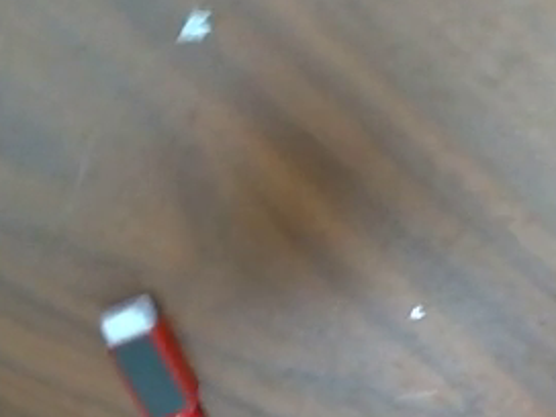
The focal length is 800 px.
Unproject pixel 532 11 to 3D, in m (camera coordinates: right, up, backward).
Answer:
(0.059, 0.046, -0.186)

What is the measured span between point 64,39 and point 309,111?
0.06 meters

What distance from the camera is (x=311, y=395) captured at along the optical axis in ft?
0.69

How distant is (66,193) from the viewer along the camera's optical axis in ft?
0.66

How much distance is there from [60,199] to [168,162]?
0.089 feet

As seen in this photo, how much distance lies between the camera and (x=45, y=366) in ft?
0.69

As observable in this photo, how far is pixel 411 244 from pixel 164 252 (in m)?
0.06

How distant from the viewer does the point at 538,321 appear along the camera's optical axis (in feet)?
0.67

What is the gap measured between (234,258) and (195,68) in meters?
0.05

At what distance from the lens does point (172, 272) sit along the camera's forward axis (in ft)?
0.67

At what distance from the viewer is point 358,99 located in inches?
7.59

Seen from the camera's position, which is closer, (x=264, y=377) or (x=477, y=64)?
(x=477, y=64)

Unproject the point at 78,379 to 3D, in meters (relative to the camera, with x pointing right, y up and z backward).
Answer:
(-0.051, -0.044, -0.212)

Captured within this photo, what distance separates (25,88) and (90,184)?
0.082 ft

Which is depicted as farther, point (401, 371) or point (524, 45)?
point (401, 371)

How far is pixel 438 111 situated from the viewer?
19.2 centimetres

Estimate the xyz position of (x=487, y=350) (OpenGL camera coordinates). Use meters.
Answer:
(0.056, -0.038, -0.206)

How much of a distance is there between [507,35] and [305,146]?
0.178 ft

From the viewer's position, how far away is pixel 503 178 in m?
0.20

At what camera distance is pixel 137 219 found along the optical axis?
20.1cm
